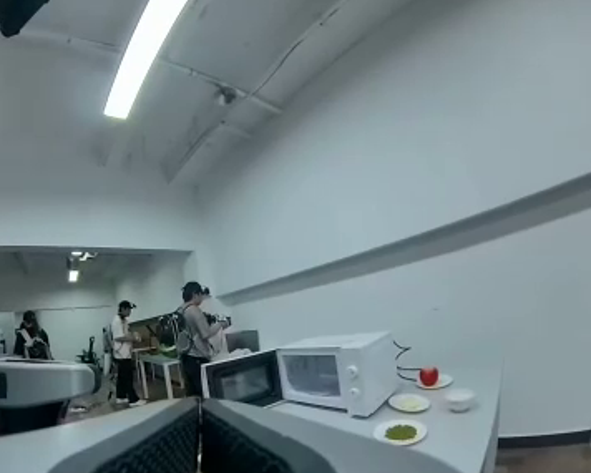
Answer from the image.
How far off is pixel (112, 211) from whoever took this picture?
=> approx. 95.9 inches
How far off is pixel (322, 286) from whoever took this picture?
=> approx. 90.6 inches
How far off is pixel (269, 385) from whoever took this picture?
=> approx. 39.4 inches
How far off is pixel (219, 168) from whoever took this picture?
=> approx. 124.5 inches
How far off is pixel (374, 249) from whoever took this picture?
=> approx. 75.9 inches
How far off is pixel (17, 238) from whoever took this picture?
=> approx. 59.0 inches
